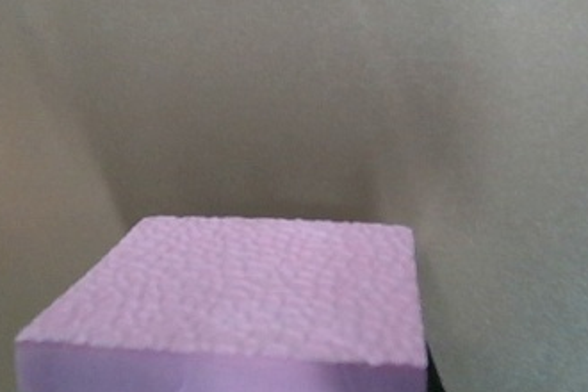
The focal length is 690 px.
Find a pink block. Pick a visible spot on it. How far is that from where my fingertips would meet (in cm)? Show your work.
Where the fingertips would meet: at (263, 381), depth ≈ 16.4 cm
Pink block: at (223, 387), depth ≈ 10.0 cm
Forward = object depth - fingertip depth = 10.0 - 16.4 = -6.4 cm
Right of the fingertips ≈ -0.2 cm
Down from the fingertips ≈ -2.3 cm
Distance = √(forward² + right² + down²) = √((-6.4)² + (-0.2)² + (-2.3)²) = 6.8 cm
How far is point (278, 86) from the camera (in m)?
0.18
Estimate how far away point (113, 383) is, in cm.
10.1
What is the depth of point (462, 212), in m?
0.18
